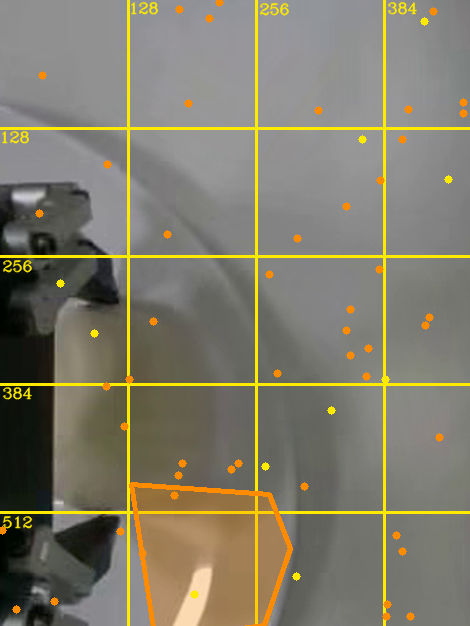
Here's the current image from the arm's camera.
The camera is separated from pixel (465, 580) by 24 centimeters.
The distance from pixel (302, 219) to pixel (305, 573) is 16 centimeters.
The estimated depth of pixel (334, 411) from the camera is 25 centimeters.
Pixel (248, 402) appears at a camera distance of 23 centimeters.
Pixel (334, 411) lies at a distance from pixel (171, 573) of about 10 centimeters.
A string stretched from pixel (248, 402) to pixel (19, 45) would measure 18 centimeters.
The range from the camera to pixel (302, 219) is 25 centimeters.
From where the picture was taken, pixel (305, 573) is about 24 centimeters away.
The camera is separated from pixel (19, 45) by 25 centimeters.
